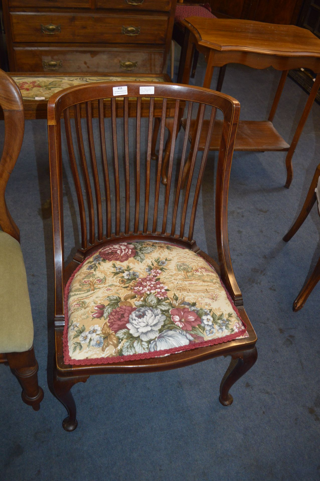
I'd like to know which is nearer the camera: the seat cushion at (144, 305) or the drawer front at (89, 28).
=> seat cushion
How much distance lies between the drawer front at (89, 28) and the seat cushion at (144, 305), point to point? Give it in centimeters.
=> 160.1
